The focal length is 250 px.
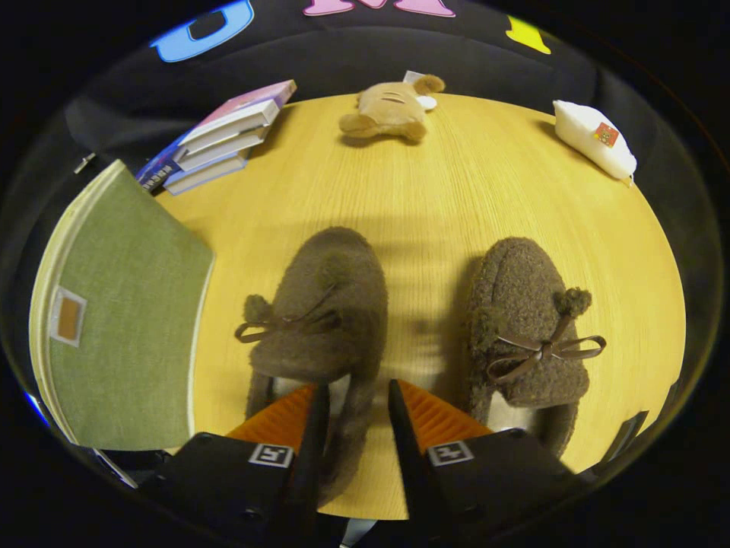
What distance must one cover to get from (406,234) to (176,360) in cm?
27.4

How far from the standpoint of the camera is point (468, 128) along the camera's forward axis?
1.033 feet

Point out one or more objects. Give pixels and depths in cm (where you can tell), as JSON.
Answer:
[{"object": "green fabric storage box", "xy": [127, 304]}, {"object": "plush toy", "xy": [389, 110], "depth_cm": 27.1}, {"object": "wooden table", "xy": [446, 191], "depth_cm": 25.2}, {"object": "white pouch", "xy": [595, 141]}]

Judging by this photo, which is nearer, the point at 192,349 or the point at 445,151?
the point at 192,349

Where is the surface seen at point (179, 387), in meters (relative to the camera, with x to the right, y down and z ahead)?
(-0.193, 0.133, 0.179)

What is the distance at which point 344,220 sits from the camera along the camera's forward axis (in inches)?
10.02

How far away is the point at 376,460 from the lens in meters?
0.143

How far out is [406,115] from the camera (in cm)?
27.3

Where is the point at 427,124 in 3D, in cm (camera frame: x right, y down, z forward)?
(10.3, -28.3, 33.2)

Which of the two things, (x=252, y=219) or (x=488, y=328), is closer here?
(x=488, y=328)

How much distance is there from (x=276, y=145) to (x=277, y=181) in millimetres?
129

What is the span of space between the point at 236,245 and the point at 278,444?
0.264 m

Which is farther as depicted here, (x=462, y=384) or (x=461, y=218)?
(x=461, y=218)

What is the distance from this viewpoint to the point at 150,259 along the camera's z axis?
0.531ft

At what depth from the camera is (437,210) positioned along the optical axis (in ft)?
0.791

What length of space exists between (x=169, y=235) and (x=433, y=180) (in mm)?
292

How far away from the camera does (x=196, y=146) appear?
27.8 centimetres

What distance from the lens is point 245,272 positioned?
0.820 feet
